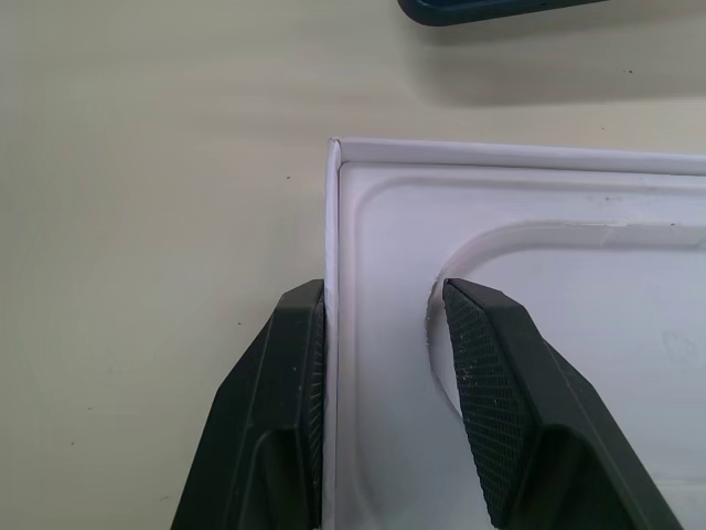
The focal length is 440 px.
Q1. Which is at less depth: the point at x=456, y=234 or the point at x=362, y=502? Tell me briefly.
A1. The point at x=362, y=502, it seems.

Q2. Compute the norm of the vector from the point at x=377, y=305 to the point at x=456, y=234. Measure in centimetres. Tell me briefly.
A2. approx 2.7 centimetres

Q3. Estimate the distance between the camera and the point at x=349, y=242. Measure in centimetres. Tell me briefly.
A3. Around 10.4 centimetres.

Q4. nearer the camera? the point at x=398, y=315 or the point at x=321, y=445
Answer in a sentence.
A4. I'd say the point at x=321, y=445.

Q5. Estimate the real-world distance between the point at x=362, y=502 and the point at x=398, y=315. Measure in centimetres. Tell me briefly.
A5. Just about 3.9 centimetres.

Q6. Tell me how far into the scene the point at x=614, y=329 sits, measured from the camera. Measure in centimetres. Tell me briefly.
A6. 10.8 centimetres or so.

Q7. How distant is the point at x=349, y=242 from the point at x=321, y=445, in centimetres? Tell me briefly.
A7. approx 4.8 centimetres

